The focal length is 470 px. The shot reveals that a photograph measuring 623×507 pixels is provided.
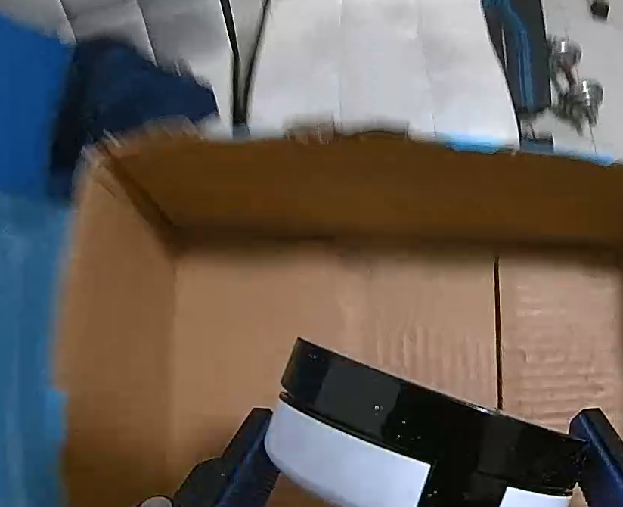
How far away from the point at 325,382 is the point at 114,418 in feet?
0.54

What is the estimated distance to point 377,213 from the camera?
0.25 m

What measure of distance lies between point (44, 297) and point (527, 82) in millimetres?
1159

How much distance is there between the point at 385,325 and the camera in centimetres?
27.2

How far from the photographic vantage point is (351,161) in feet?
0.67

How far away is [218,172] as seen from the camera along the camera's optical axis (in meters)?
0.22

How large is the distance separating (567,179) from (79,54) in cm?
72.1

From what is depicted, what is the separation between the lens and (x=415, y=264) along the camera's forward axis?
0.28m

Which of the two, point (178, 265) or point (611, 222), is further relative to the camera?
point (178, 265)

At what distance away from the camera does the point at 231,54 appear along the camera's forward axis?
2.477 ft

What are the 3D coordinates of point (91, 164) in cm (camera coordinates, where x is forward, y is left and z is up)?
(19.4, 10.2, 4.1)

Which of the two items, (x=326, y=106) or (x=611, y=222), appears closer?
(x=611, y=222)

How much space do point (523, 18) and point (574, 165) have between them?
118.5cm

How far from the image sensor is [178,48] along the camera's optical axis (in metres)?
0.72

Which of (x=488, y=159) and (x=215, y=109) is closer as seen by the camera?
(x=488, y=159)

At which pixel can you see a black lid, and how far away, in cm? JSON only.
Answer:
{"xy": [422, 446], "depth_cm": 7.6}

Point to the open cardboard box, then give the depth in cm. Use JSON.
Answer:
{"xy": [119, 305], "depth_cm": 21.9}

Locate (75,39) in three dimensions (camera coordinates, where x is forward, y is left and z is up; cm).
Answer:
(65.4, 41.9, 35.5)

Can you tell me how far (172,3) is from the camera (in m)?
0.64
